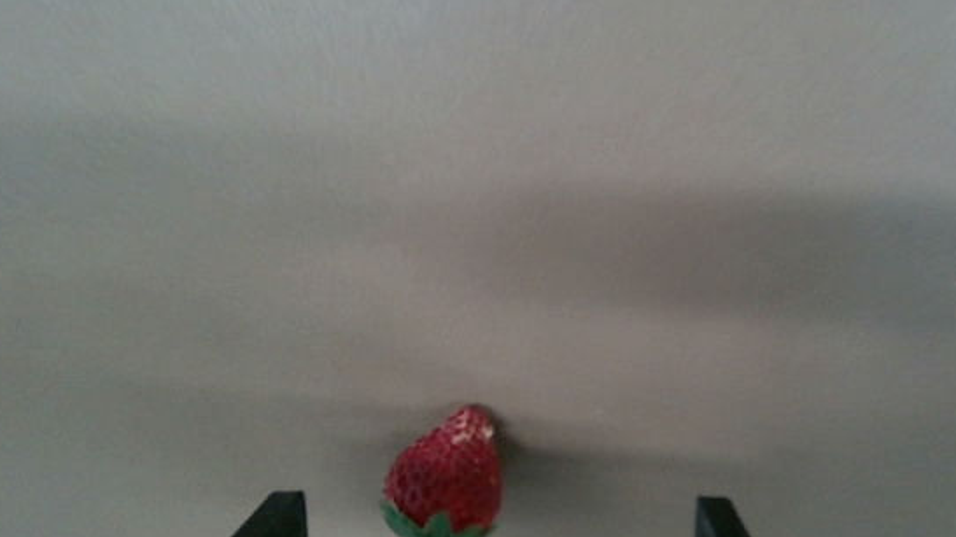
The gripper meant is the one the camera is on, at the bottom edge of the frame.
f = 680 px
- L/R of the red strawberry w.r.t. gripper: left
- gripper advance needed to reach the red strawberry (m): 0.011
